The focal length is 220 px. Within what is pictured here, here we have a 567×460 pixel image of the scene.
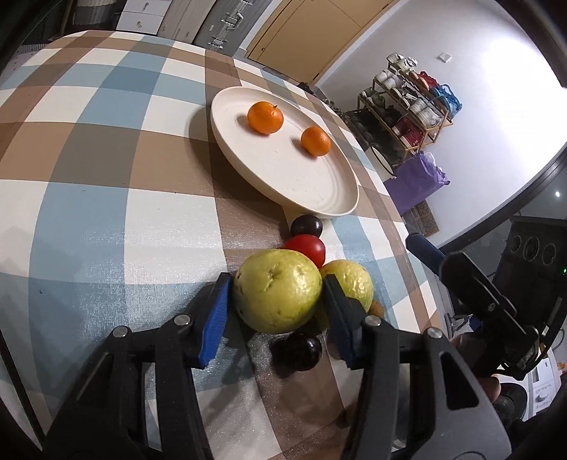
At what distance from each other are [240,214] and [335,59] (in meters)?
3.468

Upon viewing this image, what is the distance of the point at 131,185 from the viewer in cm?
13.9

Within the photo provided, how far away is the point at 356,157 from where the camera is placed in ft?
1.563

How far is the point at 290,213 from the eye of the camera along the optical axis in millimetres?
230

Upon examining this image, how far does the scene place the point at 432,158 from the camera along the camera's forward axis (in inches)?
53.72

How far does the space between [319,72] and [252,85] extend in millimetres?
3177

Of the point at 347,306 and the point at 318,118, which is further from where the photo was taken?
the point at 318,118

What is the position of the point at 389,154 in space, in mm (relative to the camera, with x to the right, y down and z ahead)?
(995, -604, 1690)

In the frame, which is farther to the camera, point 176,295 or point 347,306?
point 176,295

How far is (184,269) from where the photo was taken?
13.7 cm

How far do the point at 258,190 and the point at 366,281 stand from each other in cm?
12.4

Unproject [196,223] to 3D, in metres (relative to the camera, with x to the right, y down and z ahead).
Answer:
(-0.062, 0.001, 0.160)

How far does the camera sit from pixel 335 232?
0.860 ft

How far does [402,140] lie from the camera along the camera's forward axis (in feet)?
4.932

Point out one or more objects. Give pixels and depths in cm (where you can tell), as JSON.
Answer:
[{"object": "green guava", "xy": [276, 301], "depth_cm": 9.6}, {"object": "red tomato", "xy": [307, 248]}, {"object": "shoe rack", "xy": [408, 103], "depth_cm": 139.8}]

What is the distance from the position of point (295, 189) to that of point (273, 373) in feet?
0.629

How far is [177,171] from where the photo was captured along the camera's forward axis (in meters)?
0.173

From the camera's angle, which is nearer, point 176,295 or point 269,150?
point 176,295
